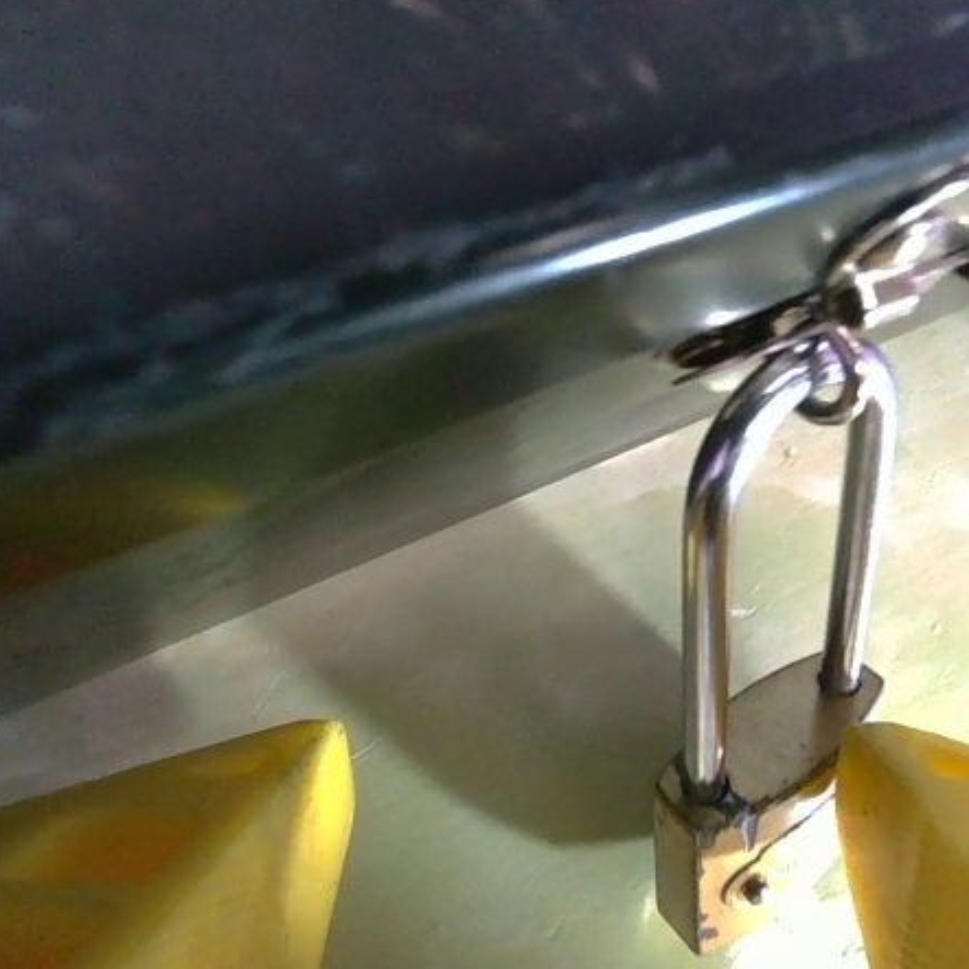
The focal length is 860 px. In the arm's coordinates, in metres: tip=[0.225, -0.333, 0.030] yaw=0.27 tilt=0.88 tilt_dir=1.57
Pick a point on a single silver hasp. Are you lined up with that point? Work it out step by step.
Single silver hasp: pixel (935, 246)
Going straight down, the gripper lands at: (553, 713)
Offset right in the image ~ 0.002 m
Offset up in the image ~ 0.024 m
Image right, in the arm's axes = (cos(yaw), sin(yaw)) = (cos(0.27), sin(0.27)) = (0.964, 0.267)
Image up, in the arm's axes = (-sin(yaw), cos(yaw)) = (-0.267, 0.964)
Move = offset right * image right + offset up * image up = 0.002 * (0.964, 0.267) + 0.024 * (-0.267, 0.964) = (-0.004, 0.024) m
Target = tip + move = (0.225, -0.333) + (-0.004, 0.024) = (0.221, -0.309) m
Distance to move = sqrt((-0.004)**2 + 0.024**2) = 0.024 m
Lined up (within 0.02 m)? 0.024 >= 0.02, so no
